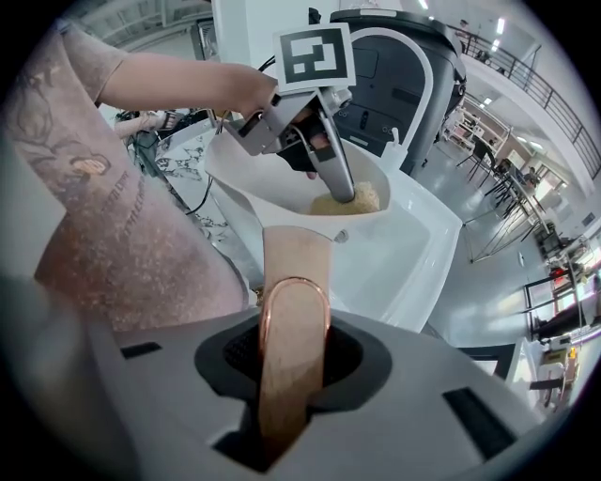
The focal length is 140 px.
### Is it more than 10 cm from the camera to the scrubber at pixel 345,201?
yes

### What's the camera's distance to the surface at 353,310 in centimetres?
about 21.7 cm

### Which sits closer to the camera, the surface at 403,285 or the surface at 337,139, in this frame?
the surface at 337,139

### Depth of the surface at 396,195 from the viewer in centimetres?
about 33.5 cm

